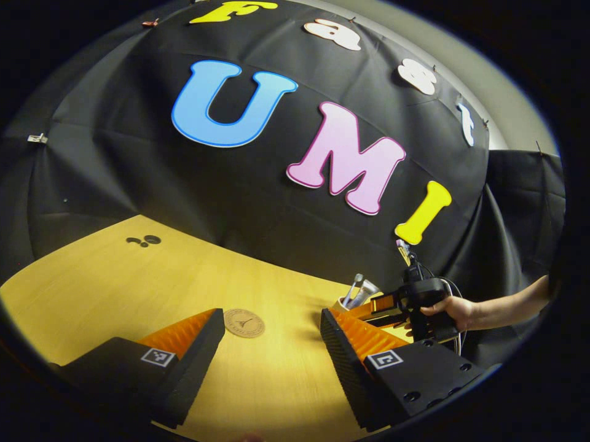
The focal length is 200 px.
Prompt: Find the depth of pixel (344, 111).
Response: 51.9 centimetres

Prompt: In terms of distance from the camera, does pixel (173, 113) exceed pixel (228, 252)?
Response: no

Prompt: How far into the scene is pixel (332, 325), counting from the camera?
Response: 11.7 centimetres

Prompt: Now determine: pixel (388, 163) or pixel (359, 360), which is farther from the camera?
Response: pixel (388, 163)

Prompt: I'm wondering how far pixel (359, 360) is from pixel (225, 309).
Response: 35.2 centimetres

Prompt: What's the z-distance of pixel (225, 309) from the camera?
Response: 35.2 centimetres

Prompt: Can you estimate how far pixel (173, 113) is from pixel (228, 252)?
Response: 52.9 centimetres

